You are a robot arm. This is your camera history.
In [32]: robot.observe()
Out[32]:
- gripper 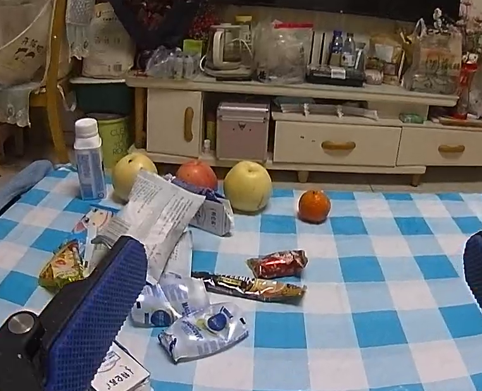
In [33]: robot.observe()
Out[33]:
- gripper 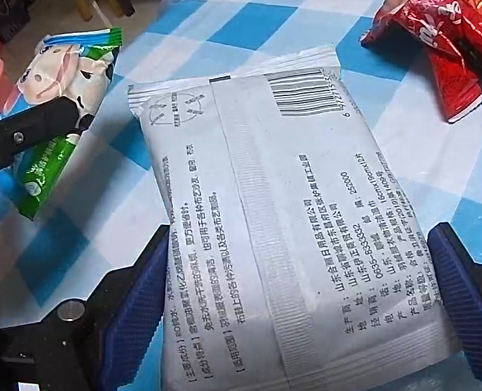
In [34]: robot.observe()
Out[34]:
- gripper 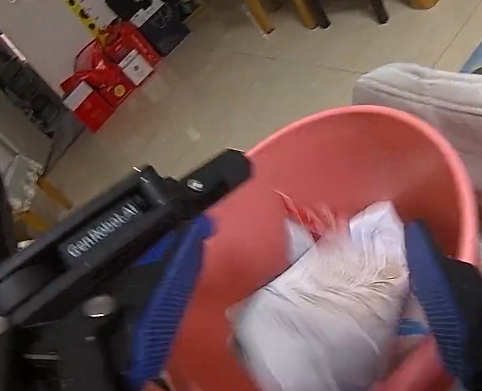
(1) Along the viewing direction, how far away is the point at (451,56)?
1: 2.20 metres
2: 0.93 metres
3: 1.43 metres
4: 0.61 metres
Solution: 2: 0.93 metres
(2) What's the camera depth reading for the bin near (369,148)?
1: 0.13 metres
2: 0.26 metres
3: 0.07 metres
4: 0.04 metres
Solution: 2: 0.26 metres
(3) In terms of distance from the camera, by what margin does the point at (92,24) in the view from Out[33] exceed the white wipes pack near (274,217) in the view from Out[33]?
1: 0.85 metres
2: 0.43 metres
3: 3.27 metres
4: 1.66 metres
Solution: 4: 1.66 metres
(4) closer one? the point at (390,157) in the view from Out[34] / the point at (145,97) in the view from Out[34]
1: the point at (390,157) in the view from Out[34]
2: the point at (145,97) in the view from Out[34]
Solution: 1: the point at (390,157) in the view from Out[34]
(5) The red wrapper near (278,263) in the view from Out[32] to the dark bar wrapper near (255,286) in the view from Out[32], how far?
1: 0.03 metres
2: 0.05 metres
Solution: 2: 0.05 metres
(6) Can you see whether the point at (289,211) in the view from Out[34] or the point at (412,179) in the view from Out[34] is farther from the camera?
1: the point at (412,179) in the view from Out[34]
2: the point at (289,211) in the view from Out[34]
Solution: 2: the point at (289,211) in the view from Out[34]
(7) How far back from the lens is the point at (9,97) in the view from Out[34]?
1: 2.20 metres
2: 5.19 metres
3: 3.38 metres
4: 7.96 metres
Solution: 3: 3.38 metres
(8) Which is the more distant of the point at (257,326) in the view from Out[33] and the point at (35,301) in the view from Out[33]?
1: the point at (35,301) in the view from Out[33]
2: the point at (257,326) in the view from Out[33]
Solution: 1: the point at (35,301) in the view from Out[33]
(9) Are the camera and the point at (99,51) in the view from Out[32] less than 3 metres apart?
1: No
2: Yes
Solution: 2: Yes
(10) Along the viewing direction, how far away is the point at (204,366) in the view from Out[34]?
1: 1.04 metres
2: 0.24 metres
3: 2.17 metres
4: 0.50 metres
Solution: 2: 0.24 metres
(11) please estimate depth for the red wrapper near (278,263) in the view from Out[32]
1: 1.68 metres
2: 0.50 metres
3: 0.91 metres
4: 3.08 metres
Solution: 2: 0.50 metres
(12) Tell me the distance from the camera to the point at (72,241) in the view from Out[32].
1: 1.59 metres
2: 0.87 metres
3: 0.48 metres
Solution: 3: 0.48 metres
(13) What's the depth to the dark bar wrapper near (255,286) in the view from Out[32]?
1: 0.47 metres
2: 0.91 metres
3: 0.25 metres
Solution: 1: 0.47 metres
